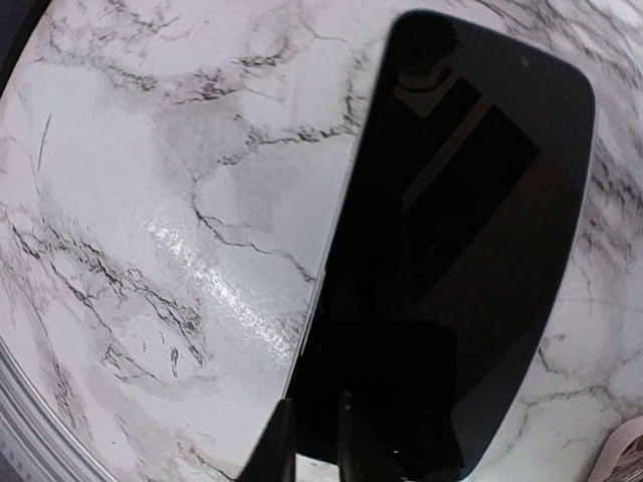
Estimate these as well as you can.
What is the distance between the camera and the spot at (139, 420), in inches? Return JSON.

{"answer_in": 5.1}

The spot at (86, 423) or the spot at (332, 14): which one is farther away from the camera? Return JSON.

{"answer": "spot at (86, 423)"}

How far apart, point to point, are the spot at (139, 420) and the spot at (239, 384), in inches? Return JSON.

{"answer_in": 2.4}

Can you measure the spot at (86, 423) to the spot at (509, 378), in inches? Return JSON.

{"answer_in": 7.7}

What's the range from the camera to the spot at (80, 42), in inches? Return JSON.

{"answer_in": 4.9}

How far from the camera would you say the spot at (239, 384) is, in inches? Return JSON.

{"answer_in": 4.7}

